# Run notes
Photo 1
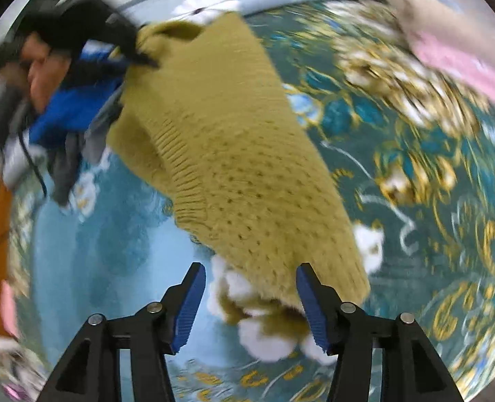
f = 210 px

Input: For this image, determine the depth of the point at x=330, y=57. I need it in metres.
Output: 0.204 m
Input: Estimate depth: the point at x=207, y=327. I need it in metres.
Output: 0.159 m
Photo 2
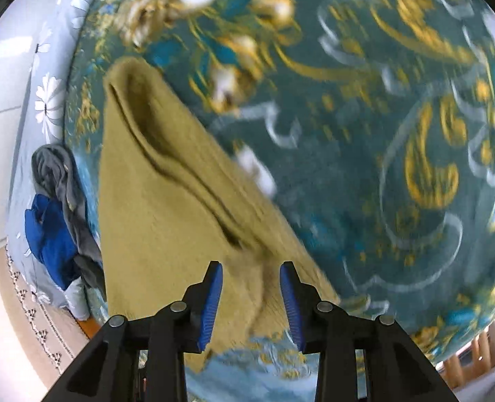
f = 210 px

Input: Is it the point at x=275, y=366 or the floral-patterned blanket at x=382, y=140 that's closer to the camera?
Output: The floral-patterned blanket at x=382, y=140
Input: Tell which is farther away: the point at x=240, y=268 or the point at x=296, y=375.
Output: The point at x=296, y=375
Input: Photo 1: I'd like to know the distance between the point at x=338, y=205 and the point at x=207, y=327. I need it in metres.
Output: 0.147 m
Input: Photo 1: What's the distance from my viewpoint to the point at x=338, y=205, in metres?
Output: 0.132 m
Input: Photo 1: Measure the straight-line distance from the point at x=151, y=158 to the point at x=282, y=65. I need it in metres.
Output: 0.196 m
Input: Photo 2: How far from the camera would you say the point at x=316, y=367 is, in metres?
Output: 0.177 m
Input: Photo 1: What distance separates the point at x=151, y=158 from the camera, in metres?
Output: 0.227 m
